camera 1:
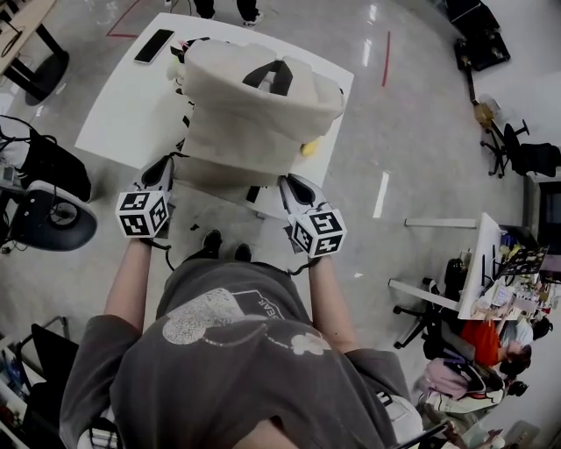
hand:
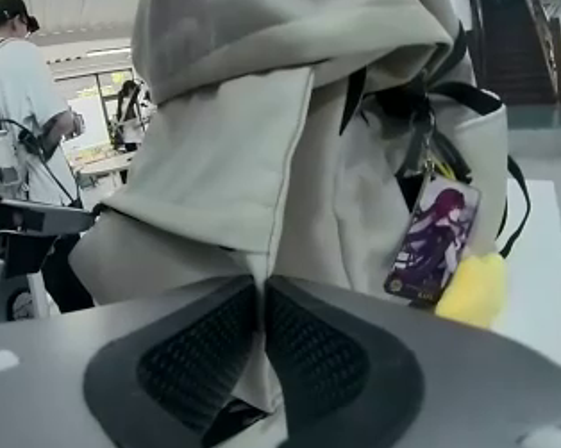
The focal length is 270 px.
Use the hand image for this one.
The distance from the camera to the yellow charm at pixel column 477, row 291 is 0.177 m.
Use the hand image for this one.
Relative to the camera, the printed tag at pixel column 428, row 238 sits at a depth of 0.176 m.
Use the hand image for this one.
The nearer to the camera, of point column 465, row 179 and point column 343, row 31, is point column 343, row 31.
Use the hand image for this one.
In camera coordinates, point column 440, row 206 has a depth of 0.171 m.
